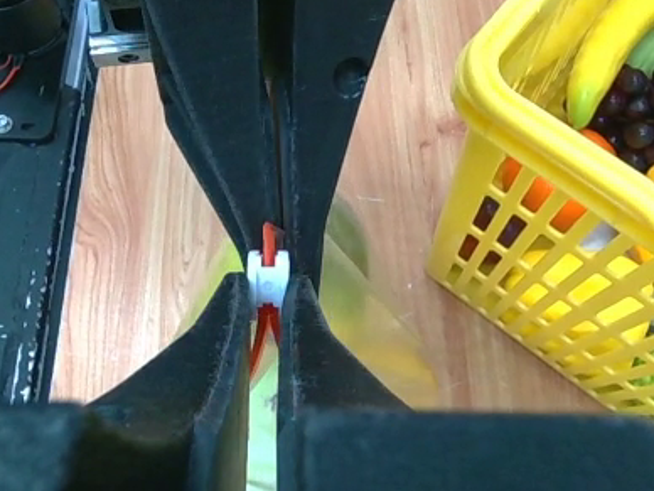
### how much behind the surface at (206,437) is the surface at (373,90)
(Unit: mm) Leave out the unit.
462

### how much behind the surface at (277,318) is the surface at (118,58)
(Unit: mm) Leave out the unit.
41

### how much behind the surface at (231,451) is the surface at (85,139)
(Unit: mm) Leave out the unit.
404

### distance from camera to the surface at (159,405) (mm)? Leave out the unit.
78

